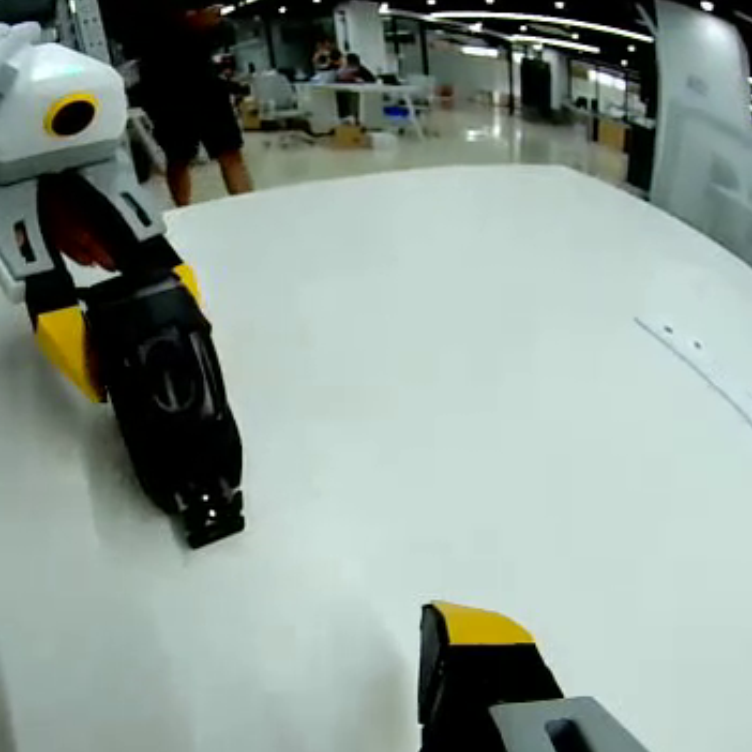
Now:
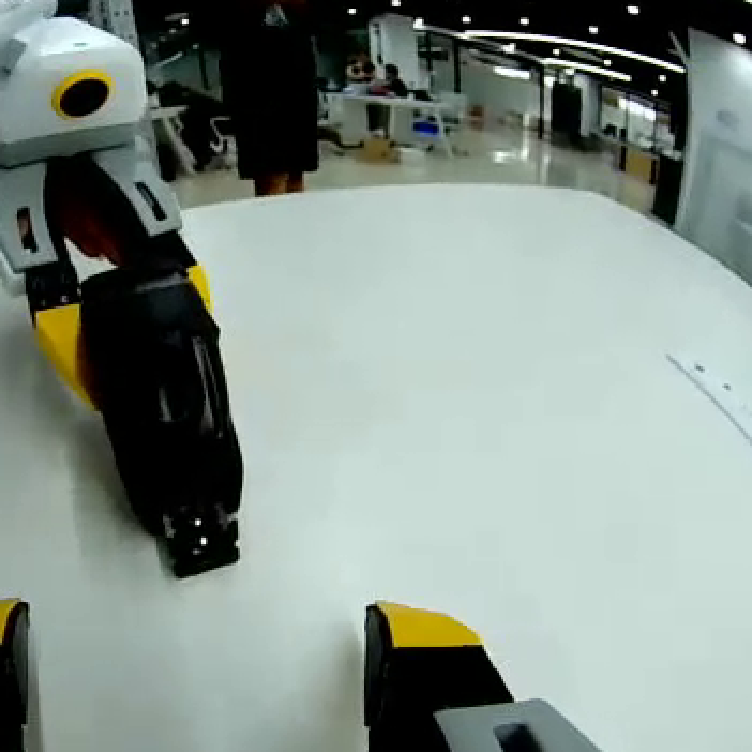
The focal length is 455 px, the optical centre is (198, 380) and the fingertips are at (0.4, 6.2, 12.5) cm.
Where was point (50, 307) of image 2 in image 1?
[50, 310]
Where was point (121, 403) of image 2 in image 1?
[128, 396]
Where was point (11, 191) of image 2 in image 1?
[7, 206]
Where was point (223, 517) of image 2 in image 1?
[228, 491]
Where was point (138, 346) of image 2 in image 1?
[139, 343]
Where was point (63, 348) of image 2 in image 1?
[68, 348]
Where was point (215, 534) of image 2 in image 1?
[222, 506]
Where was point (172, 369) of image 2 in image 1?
[173, 363]
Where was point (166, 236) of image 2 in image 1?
[153, 241]
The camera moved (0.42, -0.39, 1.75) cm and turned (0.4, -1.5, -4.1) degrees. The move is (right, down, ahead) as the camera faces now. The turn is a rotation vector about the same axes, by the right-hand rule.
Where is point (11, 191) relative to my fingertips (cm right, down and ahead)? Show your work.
Match in image 1: (7, 206)
Lens distortion: large, but it has little effect on this depth
With the camera's turn undone = (7, 206) rotated by (-0.4, 1.5, 4.1) degrees = (34, 199)
Shift in x = 34 - 11 = 23 px
Pixels from centre = 34 - 198 = -164 px
Depth = (focal length * move right - pixels from centre * move ahead) / shift = (455 * 0.42 - (-164) * 1.75) / 23 = (191.1 - (-287)) / 23 = 478.1 / 23 = 20.8 cm
Right of the camera ≈ -9.7 cm
Down from the camera ≈ -9.8 cm
Offset = (right, down, depth) - fingertips = (-9.7, -9.8, 20.8) - (0.4, 6.2, 12.5) = (-10.1, -16.0, 8.3) cm
Between the fingers? no
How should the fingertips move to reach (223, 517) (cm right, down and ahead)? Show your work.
Match in image 1: (228, 491)
Lens distortion: too large to triangulate
Depth ≈ 16.2 cm
Right of the camera ≈ 0.9 cm
Down from the camera ≈ 5.1 cm
Offset = (right, down, depth) - fingertips = (0.9, 5.1, 16.2) - (0.4, 6.2, 12.5) = (0.5, -1.1, 3.7) cm
Between the fingers? no
